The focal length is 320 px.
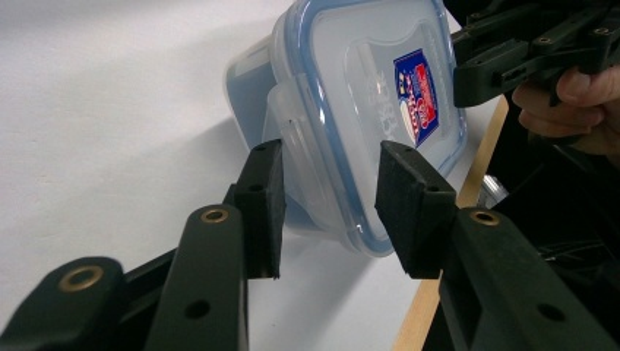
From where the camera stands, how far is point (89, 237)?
0.104 m

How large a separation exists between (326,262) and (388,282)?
0.128 feet

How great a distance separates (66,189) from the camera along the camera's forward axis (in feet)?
0.347

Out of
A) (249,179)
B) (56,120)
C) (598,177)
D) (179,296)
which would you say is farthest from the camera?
(598,177)

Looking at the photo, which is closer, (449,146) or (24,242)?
(24,242)

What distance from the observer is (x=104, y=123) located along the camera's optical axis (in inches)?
4.76

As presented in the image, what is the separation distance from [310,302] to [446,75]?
0.132 meters

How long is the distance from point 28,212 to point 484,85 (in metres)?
0.198

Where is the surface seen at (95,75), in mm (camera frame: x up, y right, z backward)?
(41, -86, -127)

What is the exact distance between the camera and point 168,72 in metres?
0.145

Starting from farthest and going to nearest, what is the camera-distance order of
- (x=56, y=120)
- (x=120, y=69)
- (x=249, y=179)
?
(x=120, y=69)
(x=56, y=120)
(x=249, y=179)

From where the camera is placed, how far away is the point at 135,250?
109 millimetres

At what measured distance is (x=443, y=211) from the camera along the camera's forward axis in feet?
0.234

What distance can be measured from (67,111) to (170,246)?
6.2cm

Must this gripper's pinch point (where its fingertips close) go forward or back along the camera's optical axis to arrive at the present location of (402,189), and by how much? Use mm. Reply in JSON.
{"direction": "back", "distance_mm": 30}

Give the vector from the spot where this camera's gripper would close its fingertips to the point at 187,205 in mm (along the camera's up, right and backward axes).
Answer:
(-10, -58, -14)

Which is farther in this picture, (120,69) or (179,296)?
(120,69)

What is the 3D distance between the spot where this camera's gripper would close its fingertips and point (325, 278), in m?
0.056

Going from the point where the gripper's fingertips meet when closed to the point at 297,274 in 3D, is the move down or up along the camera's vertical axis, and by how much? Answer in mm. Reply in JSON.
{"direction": "down", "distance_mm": 41}

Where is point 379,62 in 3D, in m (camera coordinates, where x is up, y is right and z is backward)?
(0.043, 0.026, -0.119)

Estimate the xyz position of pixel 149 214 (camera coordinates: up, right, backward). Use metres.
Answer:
(-0.014, -0.059, -0.117)

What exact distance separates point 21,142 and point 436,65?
0.571 feet

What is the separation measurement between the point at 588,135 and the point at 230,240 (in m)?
0.274

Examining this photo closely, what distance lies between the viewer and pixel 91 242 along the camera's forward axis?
0.339 ft

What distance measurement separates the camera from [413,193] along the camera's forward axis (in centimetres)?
7.6

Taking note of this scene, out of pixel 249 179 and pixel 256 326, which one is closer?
pixel 249 179

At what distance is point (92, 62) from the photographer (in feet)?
0.421
